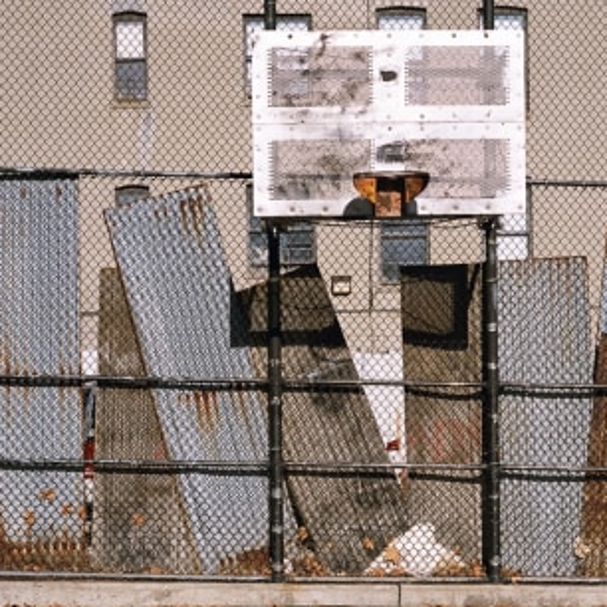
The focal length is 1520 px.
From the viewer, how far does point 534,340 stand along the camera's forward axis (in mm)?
12608

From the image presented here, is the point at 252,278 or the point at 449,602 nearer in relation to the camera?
the point at 449,602

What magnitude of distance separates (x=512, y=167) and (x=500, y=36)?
108 cm

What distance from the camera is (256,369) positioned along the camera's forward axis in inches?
506

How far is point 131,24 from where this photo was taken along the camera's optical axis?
29.3 m

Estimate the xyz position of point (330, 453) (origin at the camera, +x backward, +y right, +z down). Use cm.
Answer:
(-1270, 22, 126)

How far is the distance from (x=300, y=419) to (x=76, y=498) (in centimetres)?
196

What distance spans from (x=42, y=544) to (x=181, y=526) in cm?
114

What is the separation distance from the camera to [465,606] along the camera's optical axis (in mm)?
12033

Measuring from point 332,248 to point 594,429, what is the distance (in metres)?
13.7

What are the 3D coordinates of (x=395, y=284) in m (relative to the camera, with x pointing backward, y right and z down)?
(-26.29, 1.60, -0.32)

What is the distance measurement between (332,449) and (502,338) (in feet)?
5.60

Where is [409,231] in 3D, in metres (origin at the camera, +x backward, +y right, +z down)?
(-24.06, 1.68, -1.14)

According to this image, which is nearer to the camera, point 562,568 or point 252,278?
point 562,568

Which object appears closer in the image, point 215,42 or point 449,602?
point 449,602

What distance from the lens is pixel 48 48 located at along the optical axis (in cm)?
2835

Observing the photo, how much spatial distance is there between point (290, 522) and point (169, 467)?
1114 mm

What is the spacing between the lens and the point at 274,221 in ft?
40.7

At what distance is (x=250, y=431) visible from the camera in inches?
501

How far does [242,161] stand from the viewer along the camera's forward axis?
2800cm

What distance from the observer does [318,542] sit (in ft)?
41.4
